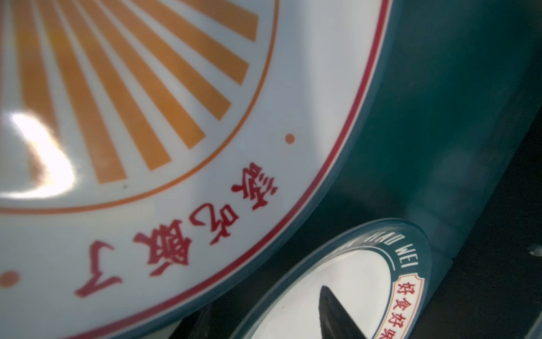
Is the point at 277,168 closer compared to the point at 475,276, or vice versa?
the point at 277,168

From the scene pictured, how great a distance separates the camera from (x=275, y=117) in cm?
6.7

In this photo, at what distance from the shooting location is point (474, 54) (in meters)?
0.129

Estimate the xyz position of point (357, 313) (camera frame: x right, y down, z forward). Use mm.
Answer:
(71, 92, 148)

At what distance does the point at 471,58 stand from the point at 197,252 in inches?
7.91

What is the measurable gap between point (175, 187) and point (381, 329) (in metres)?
0.195

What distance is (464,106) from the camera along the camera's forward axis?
143 millimetres

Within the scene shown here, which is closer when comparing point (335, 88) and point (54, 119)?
point (54, 119)

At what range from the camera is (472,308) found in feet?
0.544

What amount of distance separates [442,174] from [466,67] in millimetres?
74

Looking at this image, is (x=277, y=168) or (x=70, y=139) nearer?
(x=70, y=139)

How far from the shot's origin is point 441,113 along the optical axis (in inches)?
5.19

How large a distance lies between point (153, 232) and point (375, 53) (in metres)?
0.092

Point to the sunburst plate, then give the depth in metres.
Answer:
(147,117), 0.052 metres

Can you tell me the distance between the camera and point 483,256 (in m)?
0.170

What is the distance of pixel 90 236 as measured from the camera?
5.4cm

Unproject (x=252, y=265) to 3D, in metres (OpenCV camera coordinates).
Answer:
(-0.005, 0.026, 0.068)

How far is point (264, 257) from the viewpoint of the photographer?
0.069 meters
